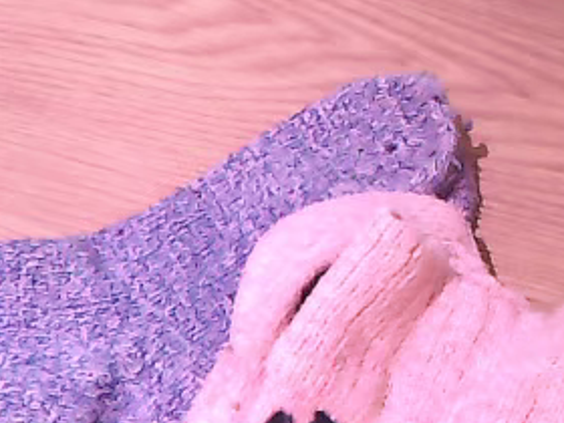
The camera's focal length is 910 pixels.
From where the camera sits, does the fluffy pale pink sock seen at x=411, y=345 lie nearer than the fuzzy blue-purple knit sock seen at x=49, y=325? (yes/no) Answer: Yes.
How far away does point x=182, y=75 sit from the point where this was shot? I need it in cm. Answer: 33.9
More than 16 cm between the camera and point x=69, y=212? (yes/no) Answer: Yes.
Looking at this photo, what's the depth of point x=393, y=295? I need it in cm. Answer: 21.9
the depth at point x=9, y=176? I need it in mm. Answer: 320
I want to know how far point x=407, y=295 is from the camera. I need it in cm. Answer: 22.2
